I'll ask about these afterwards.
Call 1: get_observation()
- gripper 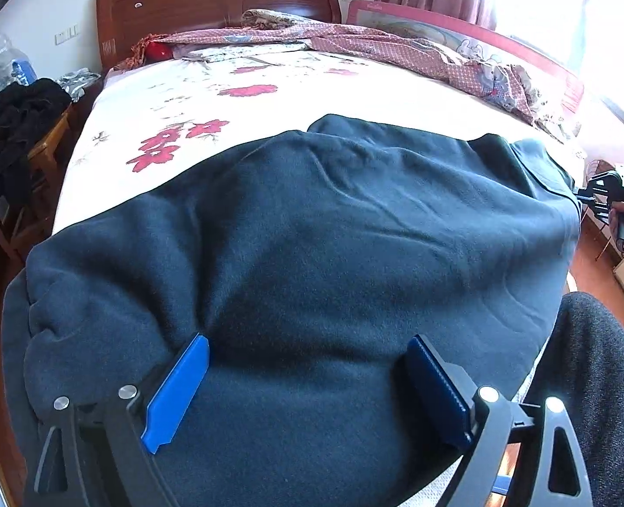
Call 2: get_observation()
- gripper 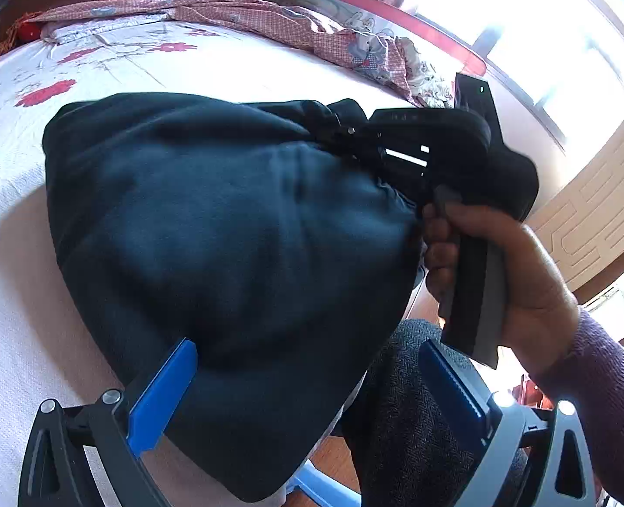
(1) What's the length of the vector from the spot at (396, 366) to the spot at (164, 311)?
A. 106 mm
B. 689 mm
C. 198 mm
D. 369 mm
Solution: C.
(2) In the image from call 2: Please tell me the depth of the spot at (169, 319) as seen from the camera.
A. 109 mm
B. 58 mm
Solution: A.
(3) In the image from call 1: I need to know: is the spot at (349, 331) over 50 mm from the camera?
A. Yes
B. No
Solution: A.
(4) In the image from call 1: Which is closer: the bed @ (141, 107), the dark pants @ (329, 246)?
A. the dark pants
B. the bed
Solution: A.
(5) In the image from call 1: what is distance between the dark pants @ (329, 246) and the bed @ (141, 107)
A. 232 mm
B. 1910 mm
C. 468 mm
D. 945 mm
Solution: C.
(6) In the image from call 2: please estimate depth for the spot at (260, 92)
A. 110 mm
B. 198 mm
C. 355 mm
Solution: C.
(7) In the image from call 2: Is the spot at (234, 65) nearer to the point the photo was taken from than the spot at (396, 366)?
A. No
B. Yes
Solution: A.
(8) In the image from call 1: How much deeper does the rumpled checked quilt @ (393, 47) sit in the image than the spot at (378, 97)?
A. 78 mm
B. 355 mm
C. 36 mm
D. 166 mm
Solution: B.
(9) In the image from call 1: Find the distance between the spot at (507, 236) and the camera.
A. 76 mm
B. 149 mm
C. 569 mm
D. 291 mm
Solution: B.
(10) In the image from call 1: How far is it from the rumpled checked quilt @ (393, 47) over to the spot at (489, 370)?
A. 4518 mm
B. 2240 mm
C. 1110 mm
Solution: C.
